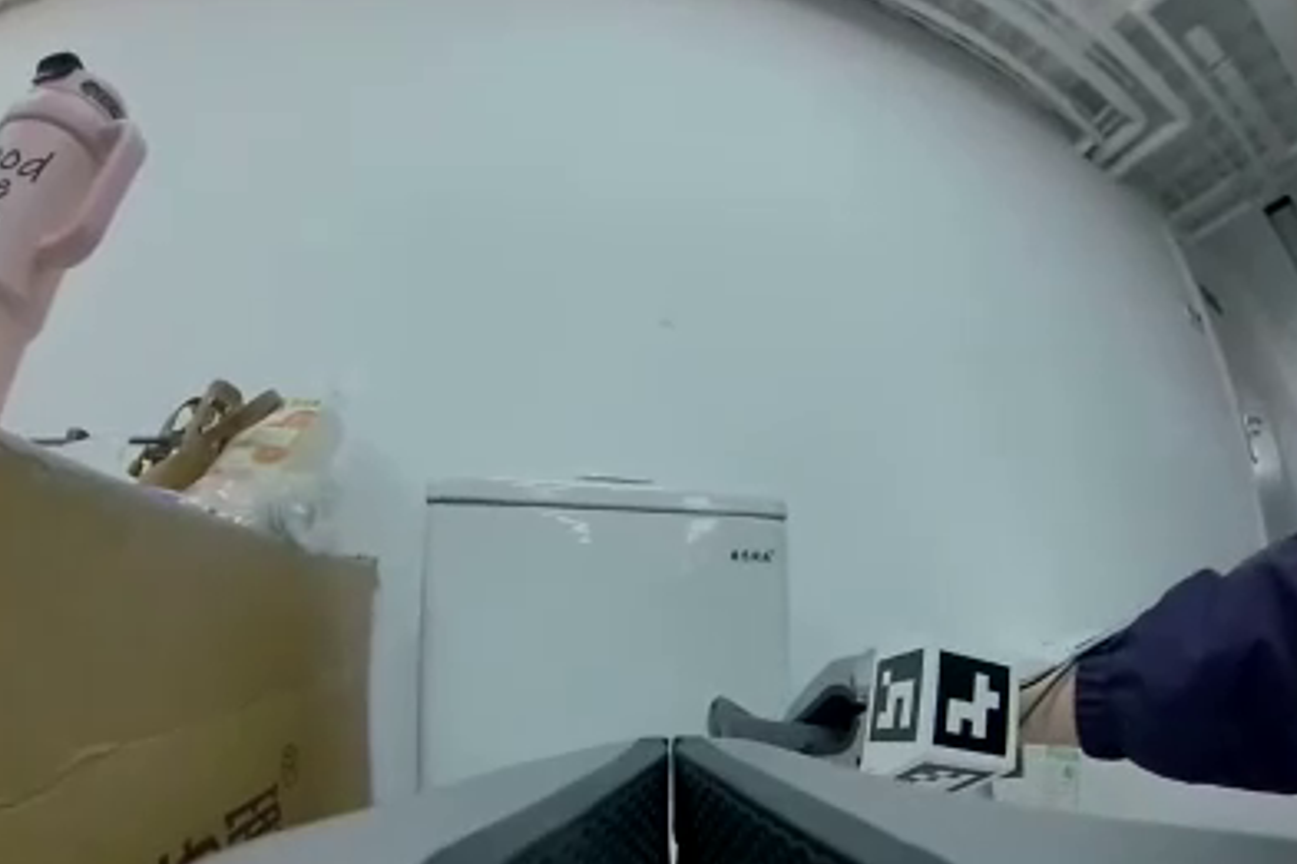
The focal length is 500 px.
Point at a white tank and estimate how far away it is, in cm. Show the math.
Position in the image: (597, 627)
Endpoints: (421, 635), (789, 635)
Apparent size = 789 - 421 = 368 px
Real size: about 34.3 cm
Distance = focal length * real size / apparent size = 500 * 34.3 / 368 = 46.6 cm
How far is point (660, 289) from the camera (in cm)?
78.3
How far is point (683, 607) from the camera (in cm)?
45.7
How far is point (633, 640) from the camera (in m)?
0.44
